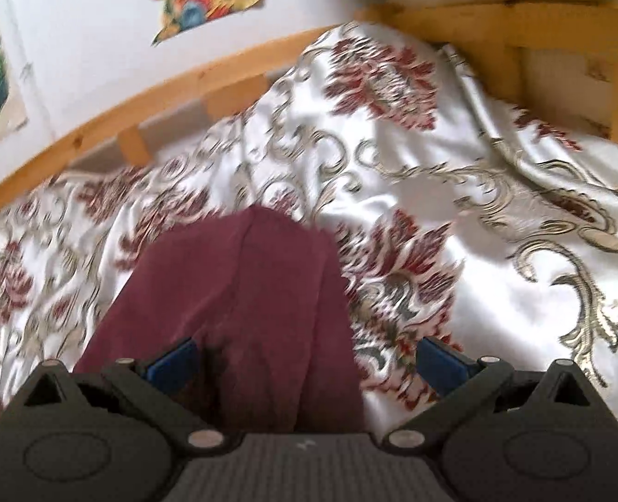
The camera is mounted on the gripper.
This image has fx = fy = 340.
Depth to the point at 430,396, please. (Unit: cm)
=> 17.2
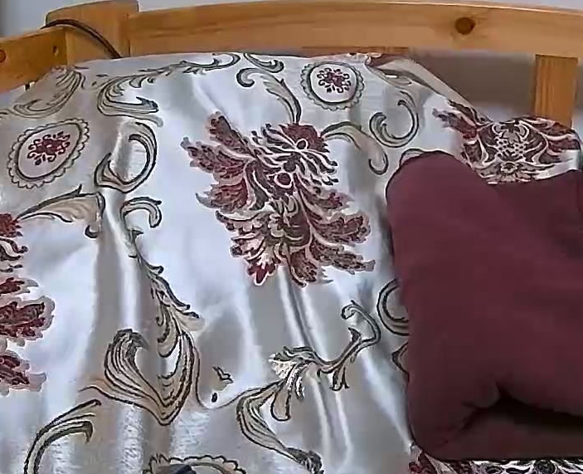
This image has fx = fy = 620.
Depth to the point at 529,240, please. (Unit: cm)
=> 39.3
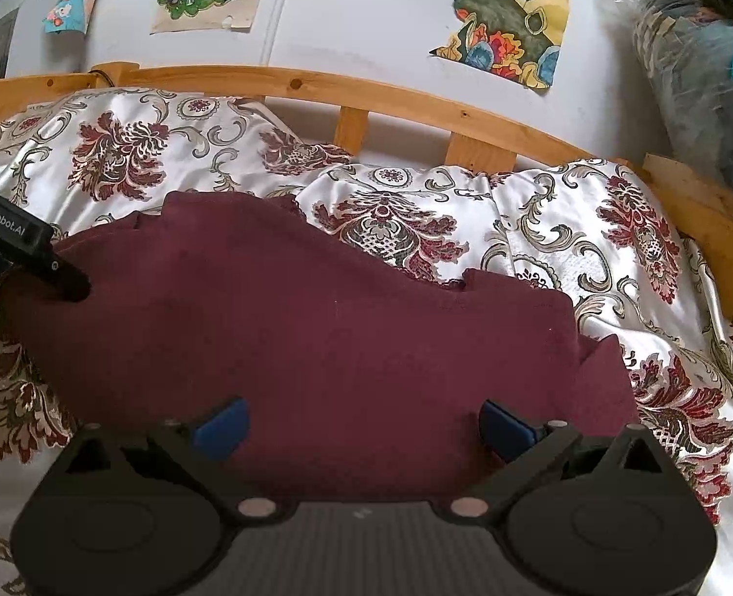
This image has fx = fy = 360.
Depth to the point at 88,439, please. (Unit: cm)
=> 6.6
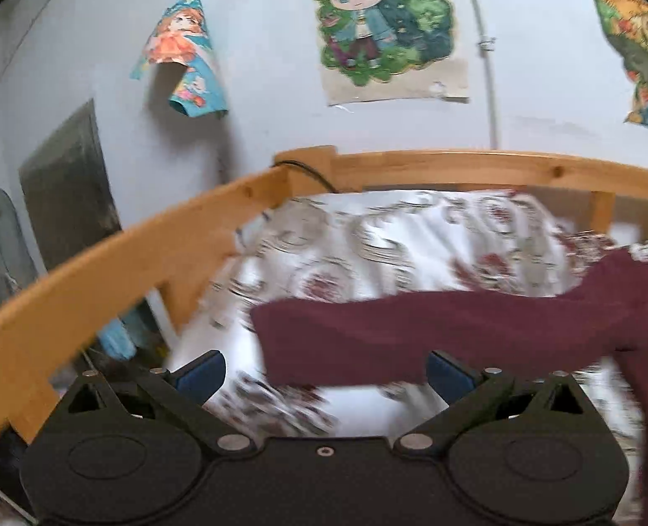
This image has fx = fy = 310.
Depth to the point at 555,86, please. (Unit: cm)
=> 36.8
